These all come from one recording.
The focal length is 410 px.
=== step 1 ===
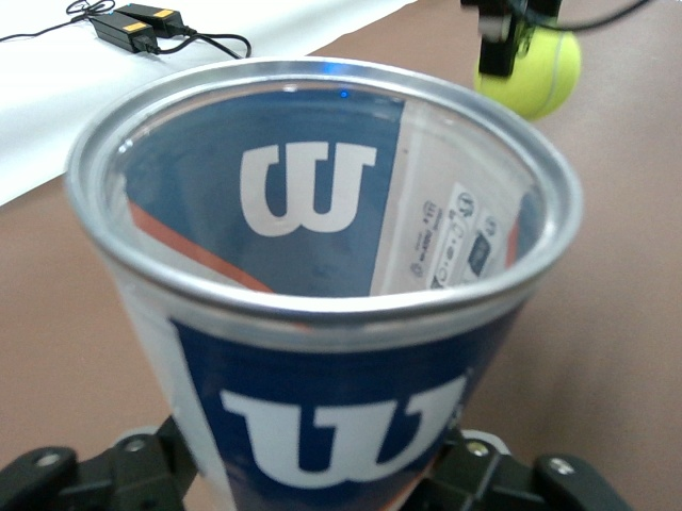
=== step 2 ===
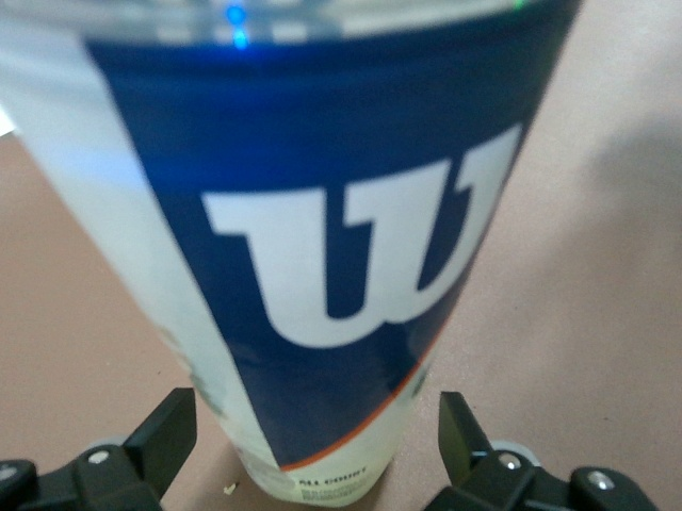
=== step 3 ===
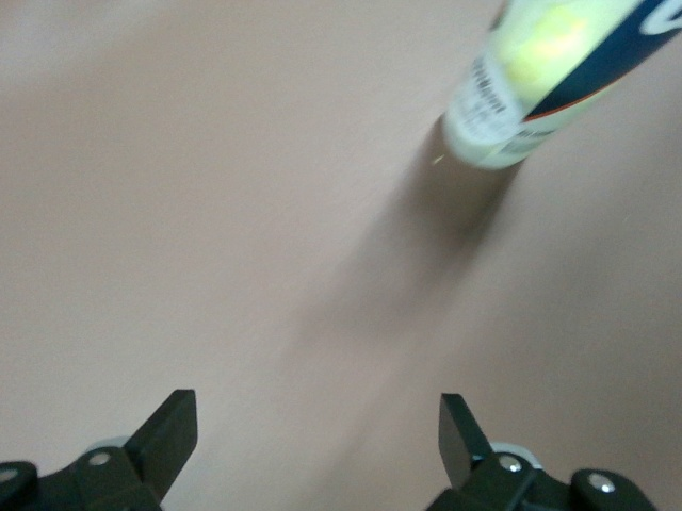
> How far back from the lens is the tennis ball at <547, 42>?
19.1 centimetres
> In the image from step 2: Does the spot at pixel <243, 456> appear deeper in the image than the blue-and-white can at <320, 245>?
Yes
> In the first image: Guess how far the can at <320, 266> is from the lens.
16.1 centimetres
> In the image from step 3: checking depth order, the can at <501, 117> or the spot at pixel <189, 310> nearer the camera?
The can at <501, 117>
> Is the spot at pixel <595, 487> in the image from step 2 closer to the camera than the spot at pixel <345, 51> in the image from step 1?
Yes
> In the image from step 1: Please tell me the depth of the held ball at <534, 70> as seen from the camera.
25.8 centimetres
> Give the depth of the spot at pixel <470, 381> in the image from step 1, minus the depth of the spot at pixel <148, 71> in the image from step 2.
3.6 centimetres
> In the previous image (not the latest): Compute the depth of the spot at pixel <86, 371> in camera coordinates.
22.4 centimetres
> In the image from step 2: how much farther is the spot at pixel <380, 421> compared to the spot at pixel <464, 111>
5.1 centimetres
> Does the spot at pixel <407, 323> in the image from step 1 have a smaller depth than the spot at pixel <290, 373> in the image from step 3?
Yes
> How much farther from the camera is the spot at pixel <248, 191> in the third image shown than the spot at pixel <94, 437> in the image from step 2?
10.6 centimetres
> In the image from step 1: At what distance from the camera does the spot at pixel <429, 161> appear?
13.2 centimetres
